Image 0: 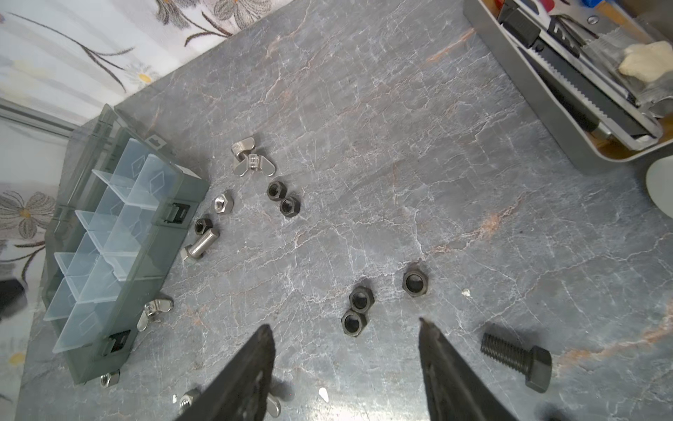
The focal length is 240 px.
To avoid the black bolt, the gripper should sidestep left.
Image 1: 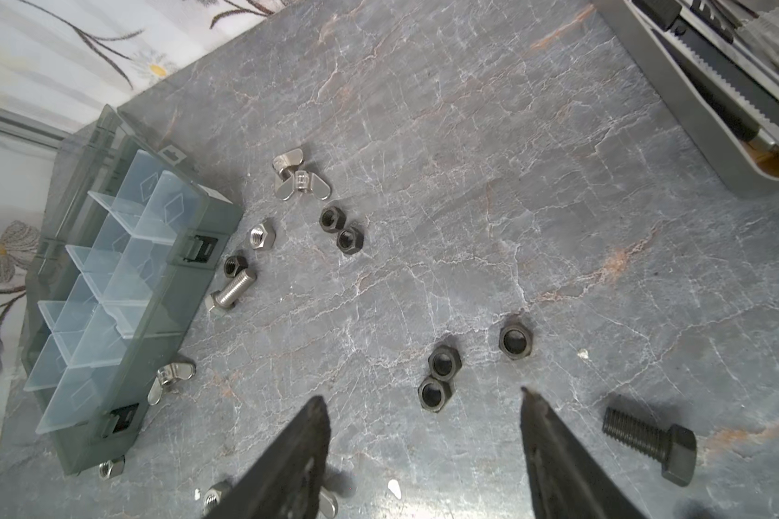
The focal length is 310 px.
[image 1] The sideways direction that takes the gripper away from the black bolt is left.
